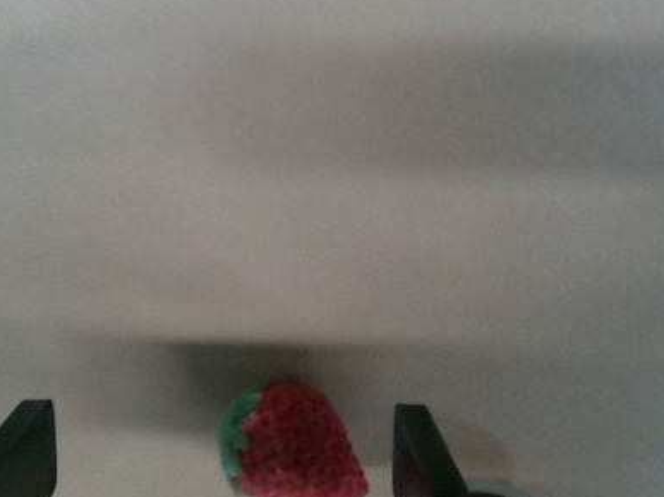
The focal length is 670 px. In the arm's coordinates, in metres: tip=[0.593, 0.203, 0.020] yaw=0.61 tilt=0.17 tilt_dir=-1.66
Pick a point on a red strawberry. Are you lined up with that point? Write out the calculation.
Red strawberry: at (287, 453)
Spot straight below the gripper: (236, 401)
Gap right in the picture ≈ 0.014 m
Gap up in the picture ≈ -0.004 m
Picture right, in the arm's axes = (cos(yaw), sin(yaw)) = (cos(0.61), sin(0.61)) = (0.820, 0.573)
Picture up, in the arm's axes = (-sin(yaw), cos(yaw)) = (-0.573, 0.820)
Move = gap right * picture right + gap up * picture up = 0.014 * (0.820, 0.573) + (-0.004) * (-0.573, 0.820) = (0.014, 0.005) m
New position = tip + move = (0.593, 0.203) + (0.014, 0.005) = (0.607, 0.208) m
Distance to move = sqrt(0.014^2 + 0.005^2) = 0.015 m
Lined up (within 0.02 m)? 0.015 < 0.02, so yes
